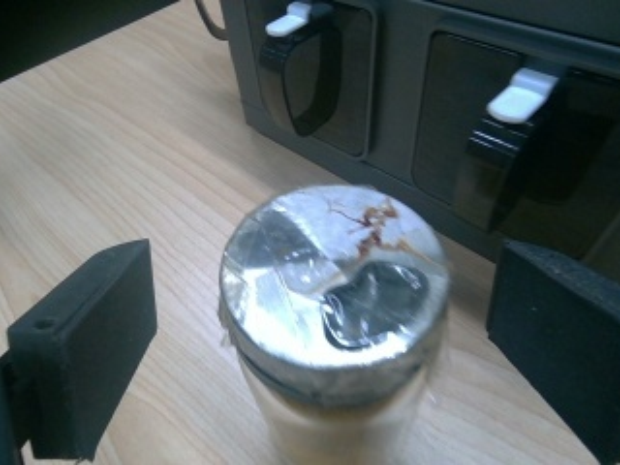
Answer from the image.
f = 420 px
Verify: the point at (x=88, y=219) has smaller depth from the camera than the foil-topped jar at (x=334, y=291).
no
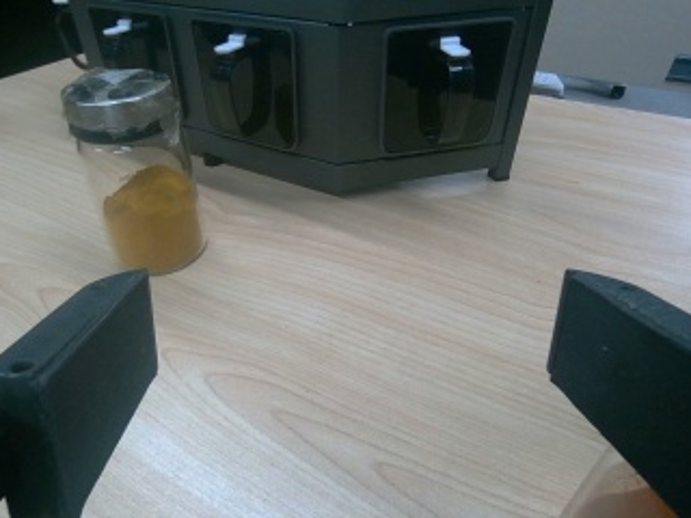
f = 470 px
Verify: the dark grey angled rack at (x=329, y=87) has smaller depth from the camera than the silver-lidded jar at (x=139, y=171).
no
